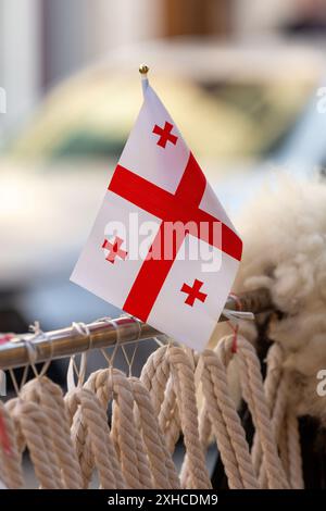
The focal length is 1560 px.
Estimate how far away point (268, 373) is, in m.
1.66
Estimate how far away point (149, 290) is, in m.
1.46
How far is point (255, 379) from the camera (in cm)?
161.1
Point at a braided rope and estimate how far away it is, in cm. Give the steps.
Pixel: (256, 407)
Endpoints: (238, 336), (281, 488)
Size in the image = √((281 - 238)² + (488 - 336)²) = 158 px
Real size ≈ 16.4 cm
Distance from the camera = focal length · real size / size in the image = 1560 · 16.4 / 158 = 161.9 cm
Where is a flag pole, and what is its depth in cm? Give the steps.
Pixel: (143, 76)
Endpoints: (143, 64), (143, 95)
Size in the image = 95 - 64 = 31 px
Real size ≈ 2.8 cm
Distance from the camera = focal length · real size / size in the image = 1560 · 2.8 / 31 = 140.9 cm
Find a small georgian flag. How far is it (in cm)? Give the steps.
Pixel: (162, 235)
Endpoints: (145, 89), (175, 339)
Size in the image = √((175 - 145)² + (339 - 89)²) = 252 px
Real size ≈ 23.7 cm
Distance from the camera = focal length · real size / size in the image = 1560 · 23.7 / 252 = 146.7 cm
